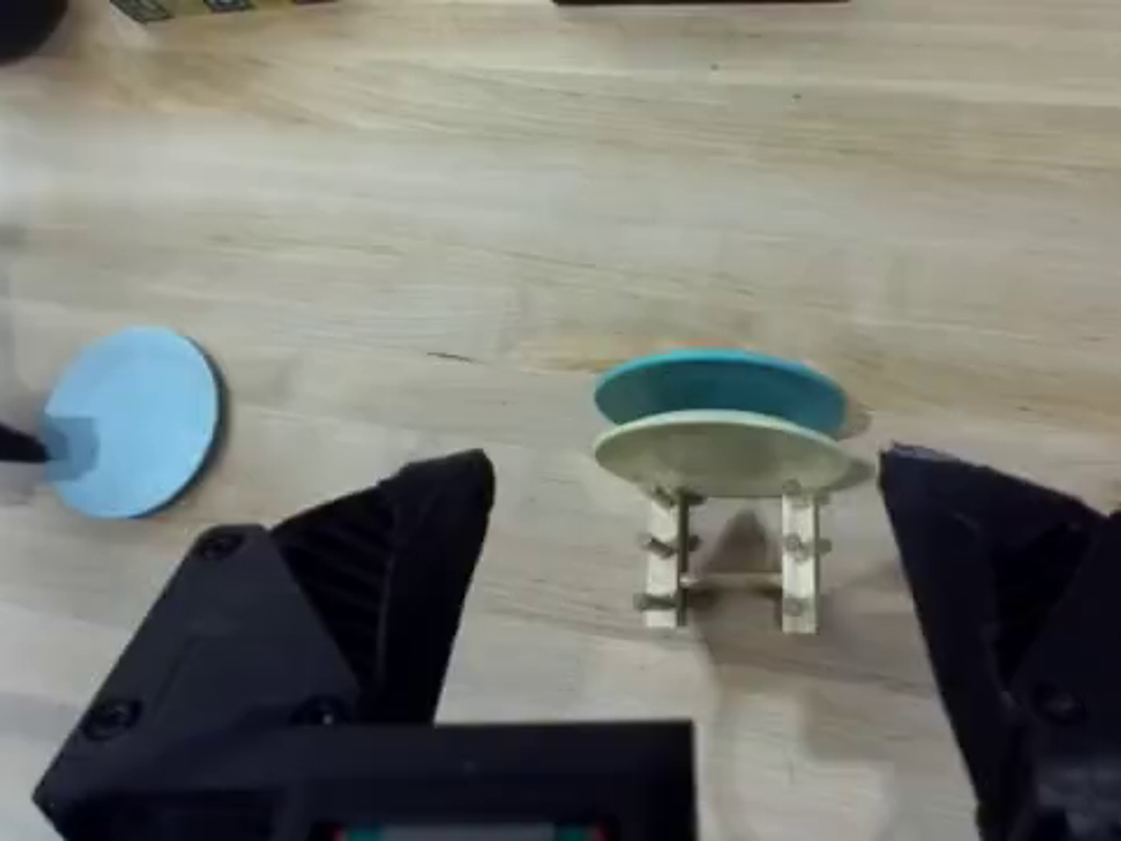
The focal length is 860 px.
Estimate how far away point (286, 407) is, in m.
0.498
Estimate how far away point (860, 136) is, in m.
0.475
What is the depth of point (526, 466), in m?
0.465
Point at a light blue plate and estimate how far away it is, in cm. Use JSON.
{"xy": [134, 405], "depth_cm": 51.1}
